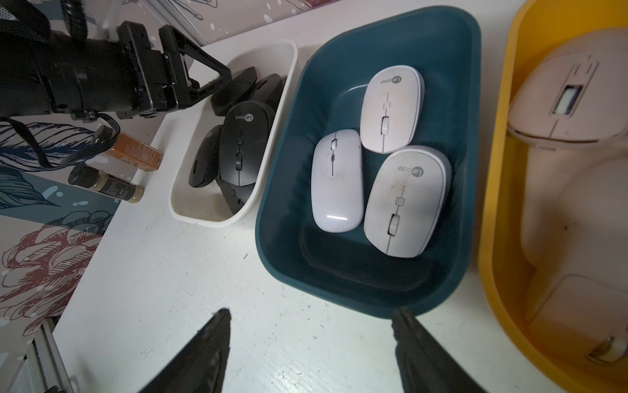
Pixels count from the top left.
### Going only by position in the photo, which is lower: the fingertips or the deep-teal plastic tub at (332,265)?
the fingertips

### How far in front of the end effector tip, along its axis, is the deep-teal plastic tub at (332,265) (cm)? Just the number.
10.6

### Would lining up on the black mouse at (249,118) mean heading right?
nope

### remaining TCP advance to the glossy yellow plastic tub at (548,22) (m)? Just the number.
0.140

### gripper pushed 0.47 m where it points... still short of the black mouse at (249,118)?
nope

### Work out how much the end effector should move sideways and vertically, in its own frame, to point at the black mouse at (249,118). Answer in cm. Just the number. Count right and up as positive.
[-7.1, 4.9]

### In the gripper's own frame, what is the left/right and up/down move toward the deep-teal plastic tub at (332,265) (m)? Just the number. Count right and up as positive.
[0.019, -0.070]

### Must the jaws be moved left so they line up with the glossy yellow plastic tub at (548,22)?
nope

